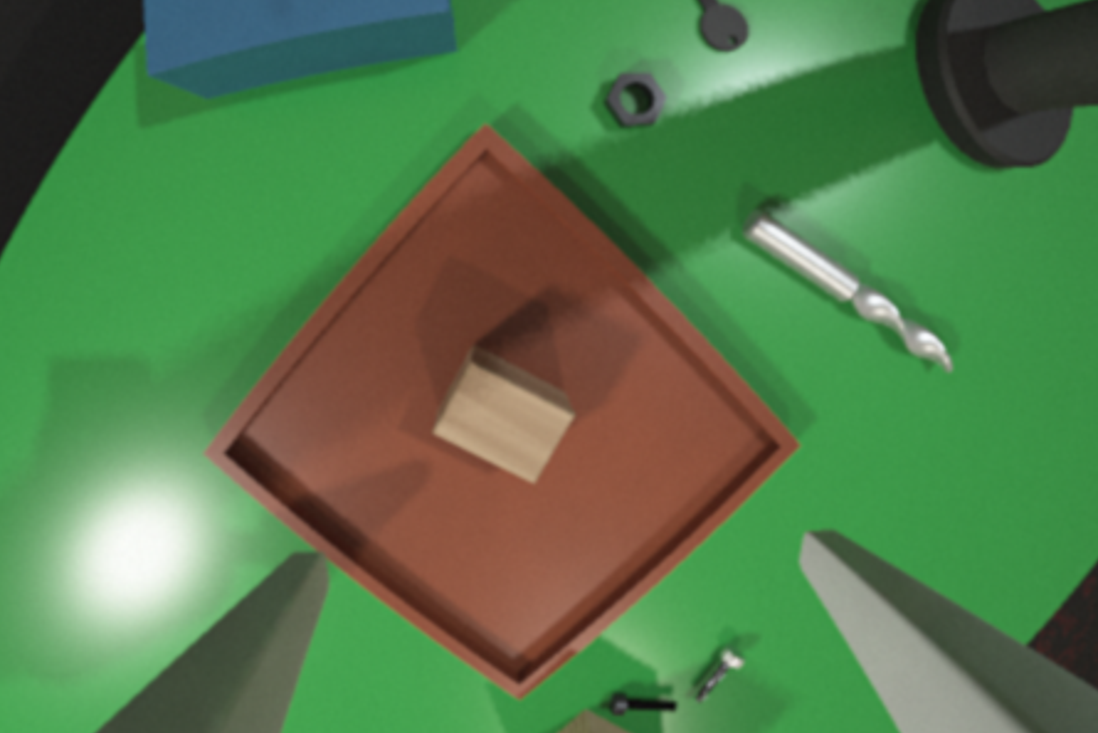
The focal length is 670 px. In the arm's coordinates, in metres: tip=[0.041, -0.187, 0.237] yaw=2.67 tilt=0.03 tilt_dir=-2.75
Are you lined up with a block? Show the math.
Block: pixel (504, 415)
Going straight down, the gripper lands at: (524, 366)
Error right in the picture ≈ -0.008 m
Error up in the picture ≈ -0.010 m
Picture right, in the arm's axes = (cos(yaw), sin(yaw)) = (cos(2.67), sin(2.67)) = (-0.891, 0.454)
Picture up, in the arm's axes = (-sin(yaw), cos(yaw)) = (-0.454, -0.891)
Move = error right × picture right + error up × picture up = -0.008 × (-0.891, 0.454) + (-0.010) × (-0.454, -0.891) = (0.012, 0.005) m
Target = tip + move = (0.041, -0.187) + (0.012, 0.005) = (0.053, -0.182) m
Length of the move = √(0.012² + 0.005²) = 0.013 m
Lined up (within 0.02 m)? 0.013 < 0.02, so yes
